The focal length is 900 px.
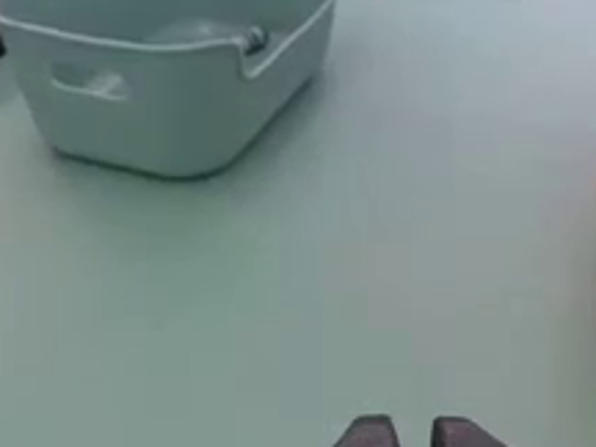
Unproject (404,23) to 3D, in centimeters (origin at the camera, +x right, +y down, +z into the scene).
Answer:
(6.0, -11.1, 51.2)

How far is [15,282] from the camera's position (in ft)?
1.088

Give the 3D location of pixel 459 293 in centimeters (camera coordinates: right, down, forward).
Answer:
(5.9, 2.6, 32.4)

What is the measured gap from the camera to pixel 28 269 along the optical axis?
33.7cm

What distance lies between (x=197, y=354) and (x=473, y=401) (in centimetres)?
9.5

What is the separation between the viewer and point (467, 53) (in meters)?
0.479

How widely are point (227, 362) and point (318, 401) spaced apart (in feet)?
0.118

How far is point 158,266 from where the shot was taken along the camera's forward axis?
1.110 feet

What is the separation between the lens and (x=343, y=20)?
510 mm

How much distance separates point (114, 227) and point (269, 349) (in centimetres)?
9.0

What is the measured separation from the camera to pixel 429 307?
0.320 m

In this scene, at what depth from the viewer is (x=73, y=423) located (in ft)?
0.913

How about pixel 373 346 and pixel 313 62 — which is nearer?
pixel 373 346

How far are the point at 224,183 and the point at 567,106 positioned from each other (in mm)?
173

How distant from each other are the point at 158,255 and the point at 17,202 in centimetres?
7.1

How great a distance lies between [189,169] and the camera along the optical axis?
14.47 inches

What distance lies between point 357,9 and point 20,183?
234 mm

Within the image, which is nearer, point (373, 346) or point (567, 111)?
point (373, 346)

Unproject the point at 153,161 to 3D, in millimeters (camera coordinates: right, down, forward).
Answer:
(-57, -24, 362)

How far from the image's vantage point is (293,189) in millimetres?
378
